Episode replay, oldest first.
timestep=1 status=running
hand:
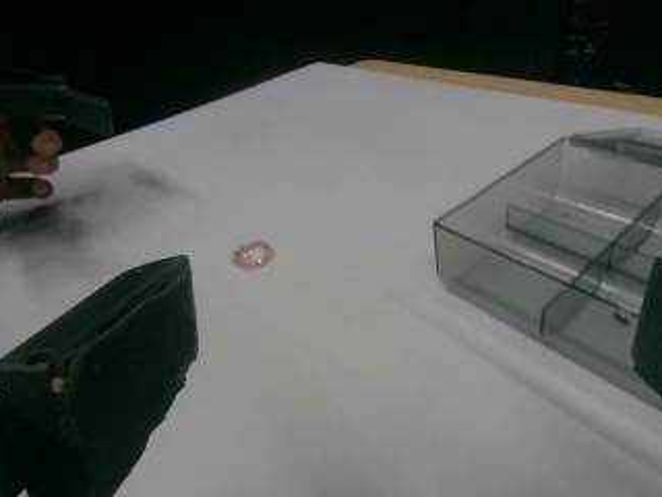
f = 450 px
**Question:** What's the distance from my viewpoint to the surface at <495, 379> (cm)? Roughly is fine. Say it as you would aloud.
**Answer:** Nineteen centimetres.

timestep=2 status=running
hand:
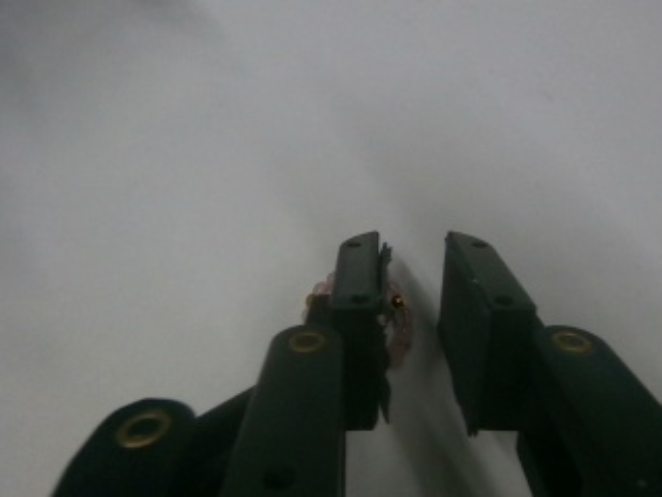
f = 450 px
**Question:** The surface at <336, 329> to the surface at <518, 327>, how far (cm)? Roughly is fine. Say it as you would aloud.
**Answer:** Three centimetres.

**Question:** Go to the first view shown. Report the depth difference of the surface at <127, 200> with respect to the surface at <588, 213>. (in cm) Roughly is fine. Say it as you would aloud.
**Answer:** Thirteen centimetres.

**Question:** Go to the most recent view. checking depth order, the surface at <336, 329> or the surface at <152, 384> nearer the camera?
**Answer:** The surface at <336, 329>.

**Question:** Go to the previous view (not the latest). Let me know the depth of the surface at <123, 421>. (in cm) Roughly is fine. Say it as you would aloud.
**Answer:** Six centimetres.

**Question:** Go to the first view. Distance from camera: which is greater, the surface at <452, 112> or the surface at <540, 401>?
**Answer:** The surface at <452, 112>.

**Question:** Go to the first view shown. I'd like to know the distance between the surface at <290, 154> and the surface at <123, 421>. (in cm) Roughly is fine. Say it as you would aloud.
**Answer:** Thirty-eight centimetres.

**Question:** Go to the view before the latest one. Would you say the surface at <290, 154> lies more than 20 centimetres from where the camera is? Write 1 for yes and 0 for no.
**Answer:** 1

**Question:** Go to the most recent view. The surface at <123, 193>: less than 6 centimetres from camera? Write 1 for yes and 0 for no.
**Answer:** 0

